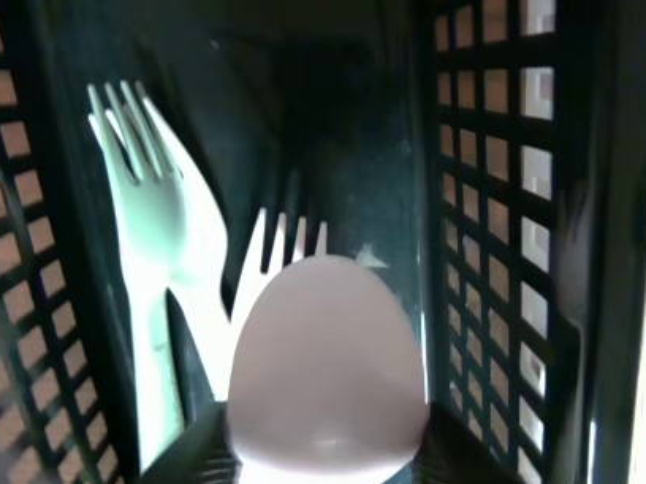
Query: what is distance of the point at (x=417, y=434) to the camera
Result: 9.0cm
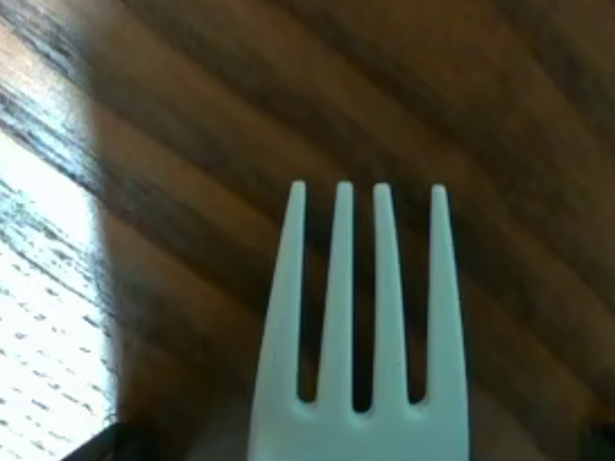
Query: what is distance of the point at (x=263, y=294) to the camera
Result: 8.9cm
